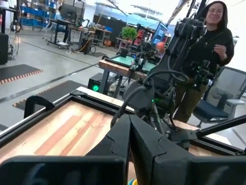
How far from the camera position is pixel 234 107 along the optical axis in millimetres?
2258

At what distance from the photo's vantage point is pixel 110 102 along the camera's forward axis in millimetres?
770

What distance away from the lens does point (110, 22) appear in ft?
18.348

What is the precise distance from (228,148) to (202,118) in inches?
62.45

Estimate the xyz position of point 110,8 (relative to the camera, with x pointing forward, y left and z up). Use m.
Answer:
(5.449, 0.420, 2.757)

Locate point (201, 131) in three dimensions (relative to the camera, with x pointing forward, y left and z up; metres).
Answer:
(0.640, -0.297, -0.147)

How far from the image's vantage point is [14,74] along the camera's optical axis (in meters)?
2.821

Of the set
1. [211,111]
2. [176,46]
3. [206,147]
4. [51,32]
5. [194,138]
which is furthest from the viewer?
[51,32]

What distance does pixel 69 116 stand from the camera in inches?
22.95

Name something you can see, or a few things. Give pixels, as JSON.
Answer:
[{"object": "person", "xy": [209, 46]}]

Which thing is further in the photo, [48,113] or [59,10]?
[59,10]

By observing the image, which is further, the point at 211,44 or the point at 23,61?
the point at 23,61

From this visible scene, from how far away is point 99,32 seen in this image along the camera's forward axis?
18.983 ft

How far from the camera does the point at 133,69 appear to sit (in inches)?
66.42

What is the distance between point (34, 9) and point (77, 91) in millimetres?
5906

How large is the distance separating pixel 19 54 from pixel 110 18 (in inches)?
120.93

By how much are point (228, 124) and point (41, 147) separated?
2.041 feet

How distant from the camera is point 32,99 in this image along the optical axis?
0.549m
